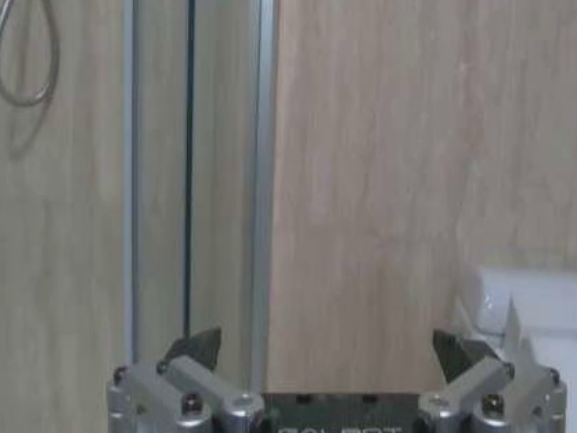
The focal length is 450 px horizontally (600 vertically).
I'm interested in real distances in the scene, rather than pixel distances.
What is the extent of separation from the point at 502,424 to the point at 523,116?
2.629ft

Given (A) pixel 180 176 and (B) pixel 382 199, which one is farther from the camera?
(B) pixel 382 199

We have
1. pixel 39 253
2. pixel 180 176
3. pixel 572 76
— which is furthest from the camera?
pixel 39 253

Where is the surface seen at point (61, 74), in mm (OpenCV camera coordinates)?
(-452, -214, 911)

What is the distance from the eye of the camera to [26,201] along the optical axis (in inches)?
37.28

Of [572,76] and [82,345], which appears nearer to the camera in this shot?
[572,76]

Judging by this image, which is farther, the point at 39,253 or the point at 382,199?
the point at 39,253

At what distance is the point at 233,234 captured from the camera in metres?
0.84

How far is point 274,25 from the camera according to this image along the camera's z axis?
0.83 m

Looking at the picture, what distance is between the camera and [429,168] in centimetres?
84.0

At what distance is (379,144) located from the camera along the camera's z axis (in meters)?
0.85

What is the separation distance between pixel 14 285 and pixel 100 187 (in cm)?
25.1

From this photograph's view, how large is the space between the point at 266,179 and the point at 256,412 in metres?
0.74

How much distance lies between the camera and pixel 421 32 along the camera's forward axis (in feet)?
2.66

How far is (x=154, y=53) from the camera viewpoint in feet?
1.57

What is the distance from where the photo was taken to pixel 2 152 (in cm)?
94.4

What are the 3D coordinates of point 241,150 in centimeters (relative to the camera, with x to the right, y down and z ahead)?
(-8.6, -9.2, 83.6)

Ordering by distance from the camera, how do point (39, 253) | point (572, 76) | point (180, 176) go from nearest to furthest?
point (180, 176) < point (572, 76) < point (39, 253)

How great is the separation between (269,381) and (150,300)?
19.21 inches

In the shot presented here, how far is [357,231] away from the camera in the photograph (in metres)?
0.88

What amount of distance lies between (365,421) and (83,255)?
920mm

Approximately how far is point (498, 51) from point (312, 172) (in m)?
0.39

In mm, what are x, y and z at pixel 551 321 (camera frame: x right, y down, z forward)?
(354, 106, 584)
